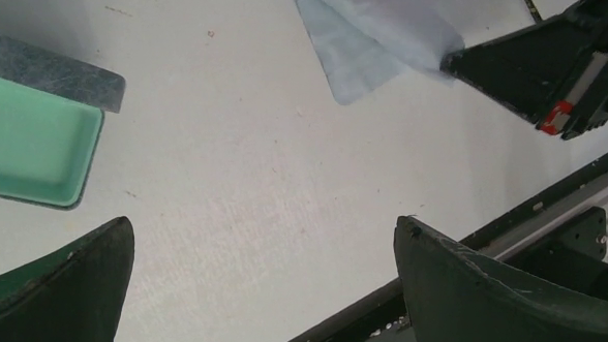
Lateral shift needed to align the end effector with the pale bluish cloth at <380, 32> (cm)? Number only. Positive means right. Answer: 8.6
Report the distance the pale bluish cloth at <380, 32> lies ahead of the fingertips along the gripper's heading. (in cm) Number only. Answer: 21.2
